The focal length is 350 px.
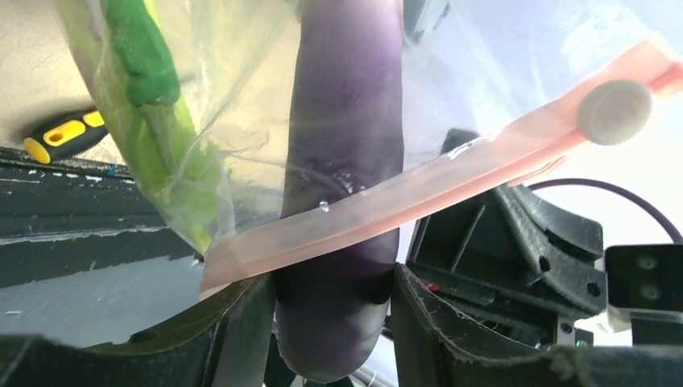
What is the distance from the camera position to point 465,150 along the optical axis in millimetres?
108

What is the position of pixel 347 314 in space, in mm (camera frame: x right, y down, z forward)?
(1, 44, 129)

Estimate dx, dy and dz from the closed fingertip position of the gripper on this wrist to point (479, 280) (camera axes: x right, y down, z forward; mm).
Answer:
(79, 21, 38)

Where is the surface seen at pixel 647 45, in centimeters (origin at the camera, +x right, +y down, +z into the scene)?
(6.9, -3.4, 7.9)

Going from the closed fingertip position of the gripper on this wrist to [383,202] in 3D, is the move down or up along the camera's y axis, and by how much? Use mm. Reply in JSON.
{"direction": "up", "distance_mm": 22}

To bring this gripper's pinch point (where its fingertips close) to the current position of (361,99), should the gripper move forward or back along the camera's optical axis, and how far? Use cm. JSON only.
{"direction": "back", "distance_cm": 4.0}

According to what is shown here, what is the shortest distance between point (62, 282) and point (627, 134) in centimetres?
46.5

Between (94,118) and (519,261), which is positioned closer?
(519,261)

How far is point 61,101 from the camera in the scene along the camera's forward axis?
0.890 feet

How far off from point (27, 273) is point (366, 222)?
364 mm

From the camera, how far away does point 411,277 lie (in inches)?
4.19

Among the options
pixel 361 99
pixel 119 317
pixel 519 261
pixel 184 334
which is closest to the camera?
pixel 184 334

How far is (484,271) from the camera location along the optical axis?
0.19 m

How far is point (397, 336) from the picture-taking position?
0.314 ft

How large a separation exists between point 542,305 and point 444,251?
6.0 centimetres

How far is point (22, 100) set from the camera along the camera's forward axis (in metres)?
0.25

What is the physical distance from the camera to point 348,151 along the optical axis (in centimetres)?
11.3

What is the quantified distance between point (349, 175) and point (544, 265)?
0.12 meters

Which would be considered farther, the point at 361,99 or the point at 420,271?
the point at 420,271

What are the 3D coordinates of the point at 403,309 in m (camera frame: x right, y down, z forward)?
(0.014, 0.028, 0.086)

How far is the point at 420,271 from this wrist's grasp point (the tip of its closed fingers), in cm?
6.6

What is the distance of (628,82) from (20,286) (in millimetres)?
444

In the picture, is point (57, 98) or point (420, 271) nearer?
point (420, 271)

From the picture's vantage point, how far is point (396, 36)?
0.11m

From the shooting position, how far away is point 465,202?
158 mm

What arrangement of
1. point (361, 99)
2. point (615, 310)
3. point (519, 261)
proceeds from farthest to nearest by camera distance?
point (615, 310), point (519, 261), point (361, 99)
